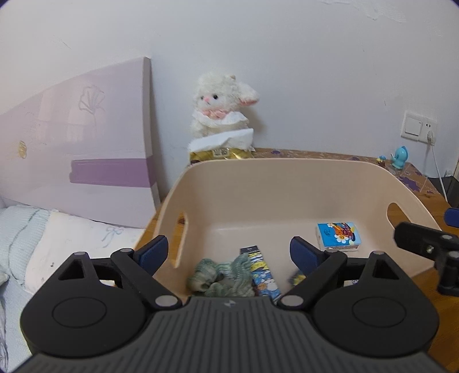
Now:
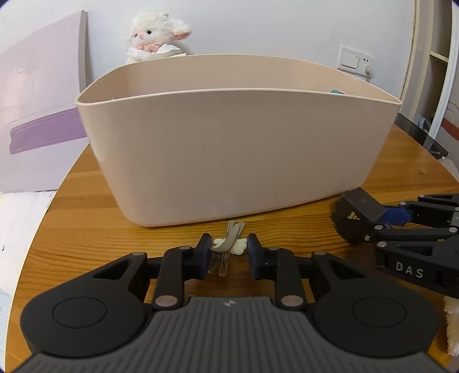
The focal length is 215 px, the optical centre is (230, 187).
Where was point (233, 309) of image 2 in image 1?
on the gripper
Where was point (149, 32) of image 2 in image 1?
[216, 97]
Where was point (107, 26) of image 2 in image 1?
[172, 77]
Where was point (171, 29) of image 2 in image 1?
[238, 95]
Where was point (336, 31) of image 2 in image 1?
[401, 96]
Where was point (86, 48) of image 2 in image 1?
[150, 96]
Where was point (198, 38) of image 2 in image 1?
[266, 101]
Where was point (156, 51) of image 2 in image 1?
[223, 119]
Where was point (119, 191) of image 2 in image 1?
hidden
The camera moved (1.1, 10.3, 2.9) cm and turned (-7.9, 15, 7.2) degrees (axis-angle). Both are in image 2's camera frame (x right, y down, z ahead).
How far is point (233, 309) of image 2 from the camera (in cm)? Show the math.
Match in image 1: it moves with the camera, so can't triangulate
Depth by eye ~ 5.7 cm
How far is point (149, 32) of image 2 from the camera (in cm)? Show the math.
Match in image 1: (216, 97)
Lens distortion: too large to triangulate
Depth by eye ~ 37.6 cm
